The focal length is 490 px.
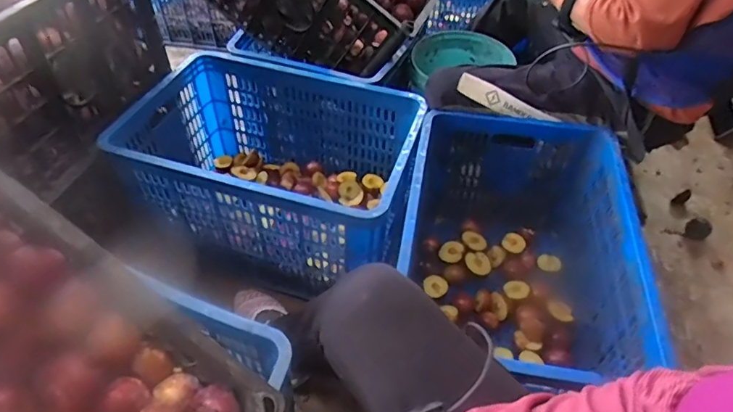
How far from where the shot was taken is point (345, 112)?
110.9cm

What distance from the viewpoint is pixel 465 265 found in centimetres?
106.9

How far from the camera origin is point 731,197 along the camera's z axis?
1244 mm

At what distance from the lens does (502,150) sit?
103.9 centimetres

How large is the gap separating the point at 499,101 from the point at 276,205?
1.556 ft

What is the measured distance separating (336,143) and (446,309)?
47.1 centimetres

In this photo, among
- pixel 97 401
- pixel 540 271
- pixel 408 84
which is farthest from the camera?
pixel 408 84

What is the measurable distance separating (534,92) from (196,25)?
3.888 ft

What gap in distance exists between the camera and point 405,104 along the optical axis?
1.02 m

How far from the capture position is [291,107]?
1.15 metres

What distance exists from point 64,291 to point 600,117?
99.4 centimetres

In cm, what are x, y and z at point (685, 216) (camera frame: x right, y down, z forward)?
(81.8, 2.7, 124.3)

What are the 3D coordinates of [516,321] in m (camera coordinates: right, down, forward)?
(0.301, 0.232, 0.972)

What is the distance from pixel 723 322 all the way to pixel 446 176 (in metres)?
0.65

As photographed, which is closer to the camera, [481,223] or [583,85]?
[583,85]

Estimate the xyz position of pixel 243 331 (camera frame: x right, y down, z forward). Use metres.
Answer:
(-0.163, 0.167, 0.647)

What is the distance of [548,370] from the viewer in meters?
0.61

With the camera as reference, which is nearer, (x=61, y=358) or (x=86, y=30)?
(x=61, y=358)

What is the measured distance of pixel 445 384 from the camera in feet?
1.70

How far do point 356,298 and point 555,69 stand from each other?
0.73 meters

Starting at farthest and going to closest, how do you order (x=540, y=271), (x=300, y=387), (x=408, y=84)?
(x=408, y=84), (x=540, y=271), (x=300, y=387)

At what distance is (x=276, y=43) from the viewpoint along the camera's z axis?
1165 millimetres

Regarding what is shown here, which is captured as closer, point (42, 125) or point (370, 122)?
point (42, 125)
